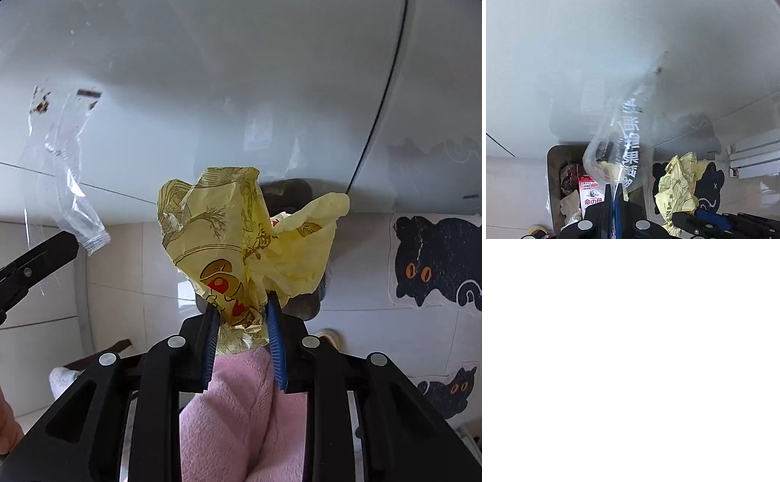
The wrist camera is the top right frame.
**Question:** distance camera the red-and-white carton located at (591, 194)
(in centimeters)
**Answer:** 34.3 cm

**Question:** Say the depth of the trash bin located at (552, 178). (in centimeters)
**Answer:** 32.1 cm

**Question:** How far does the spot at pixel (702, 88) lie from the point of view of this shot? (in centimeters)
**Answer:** 18.1 cm

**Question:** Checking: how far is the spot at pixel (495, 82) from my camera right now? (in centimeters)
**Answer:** 13.2 cm

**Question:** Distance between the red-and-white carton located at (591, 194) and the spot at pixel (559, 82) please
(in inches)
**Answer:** 10.6 in

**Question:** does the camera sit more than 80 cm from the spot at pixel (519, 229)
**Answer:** Nope

